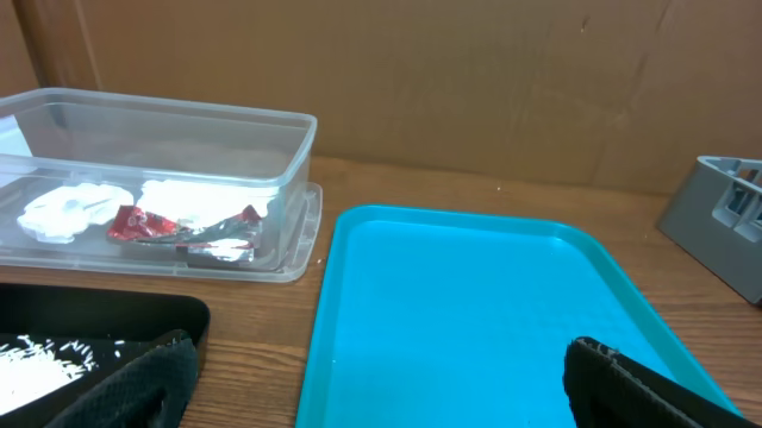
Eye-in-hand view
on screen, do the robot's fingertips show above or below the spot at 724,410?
above
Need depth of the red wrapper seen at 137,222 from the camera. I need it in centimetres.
32 cm
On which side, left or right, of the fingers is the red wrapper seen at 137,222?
left
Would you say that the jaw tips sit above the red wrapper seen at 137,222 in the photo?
no
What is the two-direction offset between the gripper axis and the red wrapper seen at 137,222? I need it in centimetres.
left: 21 cm, down: 8 cm
